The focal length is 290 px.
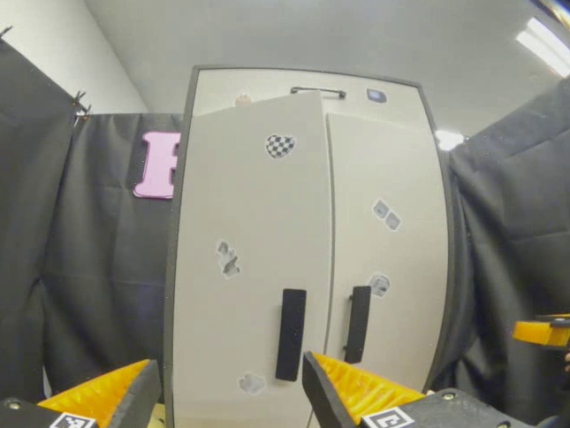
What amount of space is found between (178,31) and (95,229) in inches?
80.98

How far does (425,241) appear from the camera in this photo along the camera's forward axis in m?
0.505

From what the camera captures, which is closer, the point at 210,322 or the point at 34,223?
the point at 210,322

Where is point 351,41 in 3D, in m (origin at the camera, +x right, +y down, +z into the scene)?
(0.668, -1.649, 1.964)

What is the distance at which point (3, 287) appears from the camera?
1.777ft

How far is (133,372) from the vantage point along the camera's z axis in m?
0.107

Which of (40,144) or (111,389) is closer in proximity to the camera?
(111,389)

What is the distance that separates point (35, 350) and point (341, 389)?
44.81 inches

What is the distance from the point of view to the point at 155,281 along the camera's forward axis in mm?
923

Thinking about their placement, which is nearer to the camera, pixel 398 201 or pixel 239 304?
pixel 239 304

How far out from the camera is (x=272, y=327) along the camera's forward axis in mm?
417

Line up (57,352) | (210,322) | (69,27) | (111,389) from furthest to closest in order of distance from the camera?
(69,27)
(57,352)
(210,322)
(111,389)

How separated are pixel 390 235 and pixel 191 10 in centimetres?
231.4

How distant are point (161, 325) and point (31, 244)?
0.605 meters

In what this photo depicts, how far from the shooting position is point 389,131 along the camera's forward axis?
54.8cm

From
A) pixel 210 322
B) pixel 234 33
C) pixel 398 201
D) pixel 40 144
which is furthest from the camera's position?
pixel 234 33

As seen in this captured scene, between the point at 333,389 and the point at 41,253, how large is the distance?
1140mm

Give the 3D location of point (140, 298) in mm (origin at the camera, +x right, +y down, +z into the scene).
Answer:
(-508, 353, 882)

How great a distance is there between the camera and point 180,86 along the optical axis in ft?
8.428

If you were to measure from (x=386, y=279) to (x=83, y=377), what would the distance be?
1092 millimetres

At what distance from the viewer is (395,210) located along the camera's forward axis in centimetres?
50.6

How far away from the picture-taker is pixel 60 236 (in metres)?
0.833

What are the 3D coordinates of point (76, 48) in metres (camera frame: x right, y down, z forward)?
(-1.422, -1.438, 1.305)
